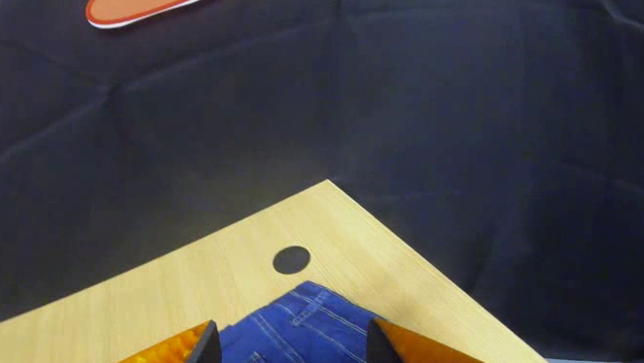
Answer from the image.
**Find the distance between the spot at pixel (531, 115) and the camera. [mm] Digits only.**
438

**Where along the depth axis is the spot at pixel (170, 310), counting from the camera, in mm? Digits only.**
367

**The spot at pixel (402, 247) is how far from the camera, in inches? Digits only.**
15.6

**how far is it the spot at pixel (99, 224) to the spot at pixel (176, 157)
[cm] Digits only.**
17.2

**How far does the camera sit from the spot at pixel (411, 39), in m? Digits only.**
0.430

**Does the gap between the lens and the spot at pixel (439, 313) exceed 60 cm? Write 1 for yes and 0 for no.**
0

